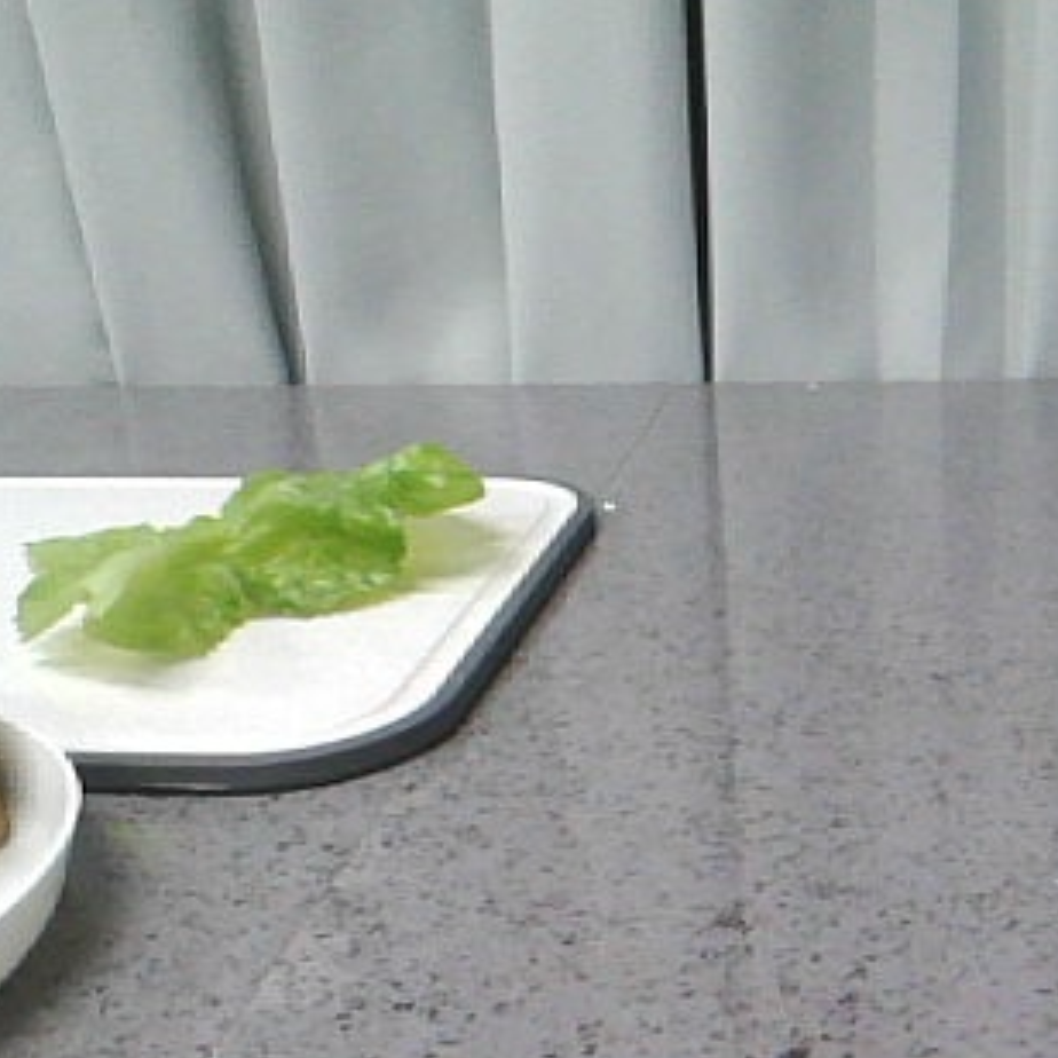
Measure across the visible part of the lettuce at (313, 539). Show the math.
Real size ≈ 13.8 cm
Edge pixels: (22, 628), (483, 488)
Size in the image = sqrt((483 - 22)^2 + (628 - 488)^2) = 482 px
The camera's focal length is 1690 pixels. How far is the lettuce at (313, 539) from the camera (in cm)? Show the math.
Depth = focal length * real size / size in the image = 1690 * 13.8 / 482 = 48.4 cm
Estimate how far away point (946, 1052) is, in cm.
28.2
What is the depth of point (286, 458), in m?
0.677
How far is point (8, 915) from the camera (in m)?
0.298
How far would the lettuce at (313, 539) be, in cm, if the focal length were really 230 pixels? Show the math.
Depth = focal length * real size / size in the image = 230 * 13.8 / 482 = 6.6 cm
